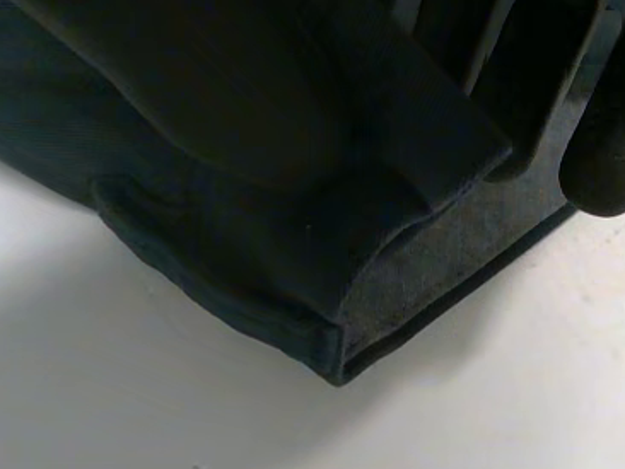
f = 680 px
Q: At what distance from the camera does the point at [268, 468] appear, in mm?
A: It's roughly 130 millimeters from the lens.
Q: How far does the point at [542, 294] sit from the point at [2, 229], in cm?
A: It's about 13 centimeters.
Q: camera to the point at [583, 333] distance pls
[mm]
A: 173 millimeters or so.
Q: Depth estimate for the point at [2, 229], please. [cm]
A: 14 centimeters, roughly.
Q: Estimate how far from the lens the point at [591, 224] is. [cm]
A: 20 centimeters.
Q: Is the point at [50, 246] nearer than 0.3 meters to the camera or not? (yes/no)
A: yes
